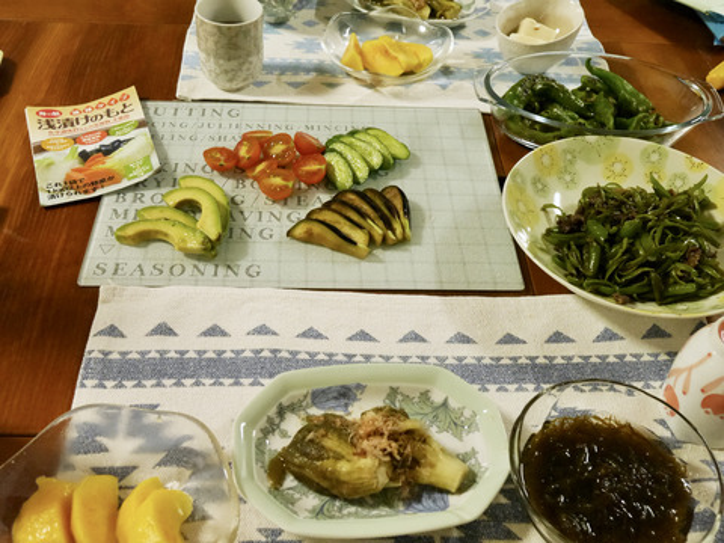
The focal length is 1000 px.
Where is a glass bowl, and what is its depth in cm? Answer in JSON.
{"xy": [392, 29], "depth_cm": 121.2}
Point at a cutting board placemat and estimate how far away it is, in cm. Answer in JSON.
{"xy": [263, 222], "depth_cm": 96.6}
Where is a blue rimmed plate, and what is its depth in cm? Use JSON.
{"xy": [355, 397], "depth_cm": 81.5}
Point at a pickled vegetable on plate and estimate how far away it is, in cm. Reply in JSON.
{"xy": [367, 456], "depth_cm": 76.6}
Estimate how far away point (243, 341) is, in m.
0.866
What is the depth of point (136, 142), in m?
1.022
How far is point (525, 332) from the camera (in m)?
0.890
